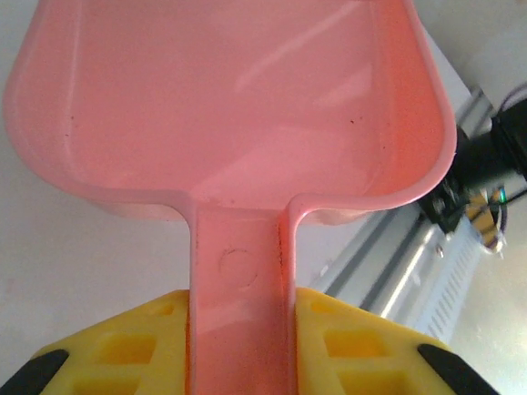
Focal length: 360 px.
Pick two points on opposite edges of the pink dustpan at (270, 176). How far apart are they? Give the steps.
True size ≈ 10.9 cm
Edges: (41, 176), (441, 176)
Size in the image = 441 - 41 = 400 px
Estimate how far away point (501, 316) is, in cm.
39.3
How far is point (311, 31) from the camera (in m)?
0.16
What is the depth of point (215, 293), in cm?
8.1
